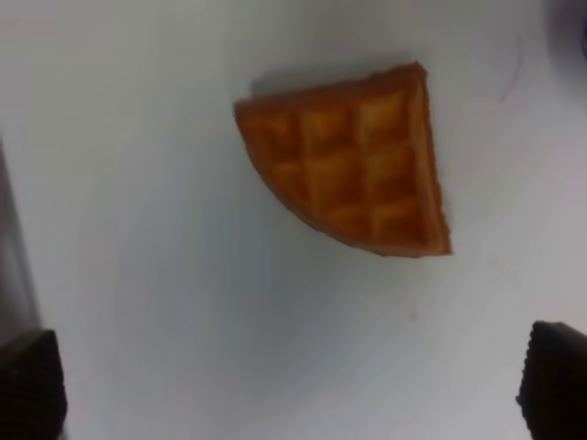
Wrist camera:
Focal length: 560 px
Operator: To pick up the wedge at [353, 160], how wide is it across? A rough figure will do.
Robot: 7 centimeters
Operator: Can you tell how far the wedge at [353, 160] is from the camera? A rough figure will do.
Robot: 23 centimeters
